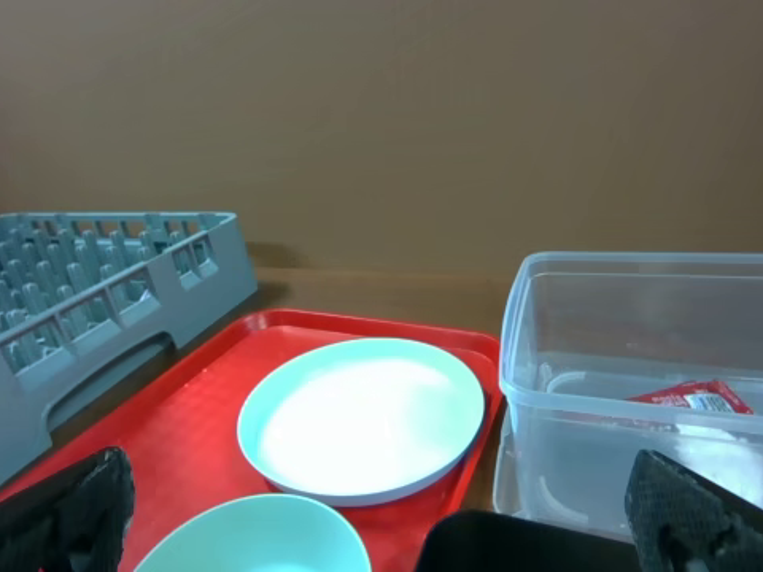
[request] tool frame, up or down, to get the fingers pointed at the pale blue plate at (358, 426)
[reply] Down.
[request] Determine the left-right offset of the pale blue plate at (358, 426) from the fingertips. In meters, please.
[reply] 0.02 meters left.
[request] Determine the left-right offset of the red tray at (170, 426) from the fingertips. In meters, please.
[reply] 0.17 meters left.
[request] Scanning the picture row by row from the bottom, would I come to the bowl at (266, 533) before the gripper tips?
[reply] Yes.
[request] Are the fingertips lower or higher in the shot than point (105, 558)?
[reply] Higher.
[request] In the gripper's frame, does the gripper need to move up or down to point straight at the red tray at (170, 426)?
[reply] Down.
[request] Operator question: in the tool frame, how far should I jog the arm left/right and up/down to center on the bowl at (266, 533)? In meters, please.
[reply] 0.06 meters left, 0.17 meters down.
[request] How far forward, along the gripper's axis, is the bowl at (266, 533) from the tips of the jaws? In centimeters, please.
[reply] 12 centimeters.
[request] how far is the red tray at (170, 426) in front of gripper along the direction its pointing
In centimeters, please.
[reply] 26 centimeters.
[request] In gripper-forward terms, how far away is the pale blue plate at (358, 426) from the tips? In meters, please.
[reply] 0.24 meters.
